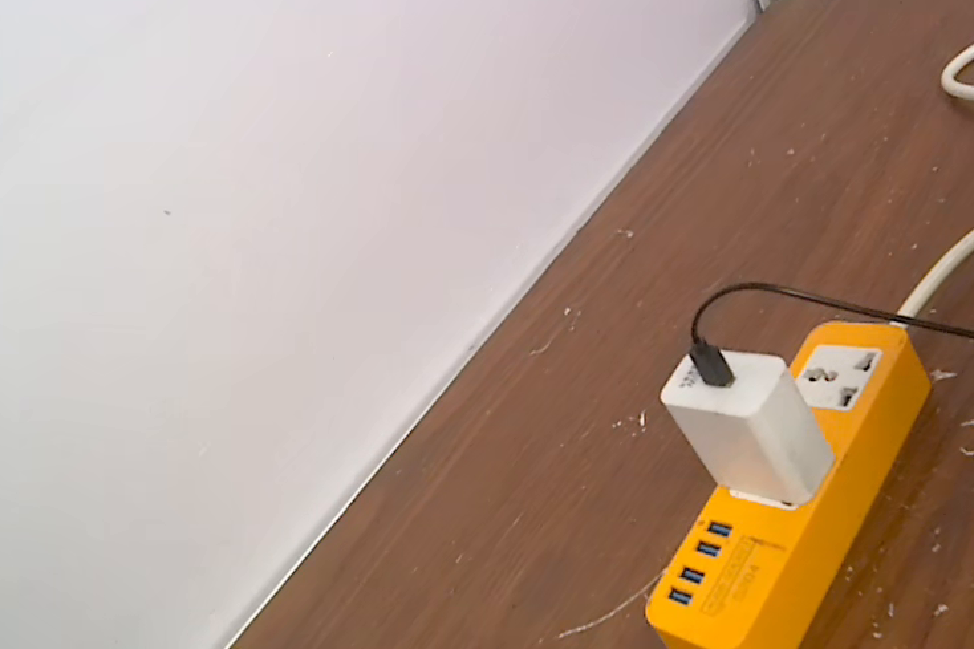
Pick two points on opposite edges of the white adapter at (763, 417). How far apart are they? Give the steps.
True size ≈ 5.0 cm
Edge pixels: (700, 460), (801, 393)
Size in the image = √((801 − 700)² + (460 − 393)²) = 121 px
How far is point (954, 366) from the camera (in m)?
0.40
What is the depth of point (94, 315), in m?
0.52
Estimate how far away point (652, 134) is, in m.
0.77
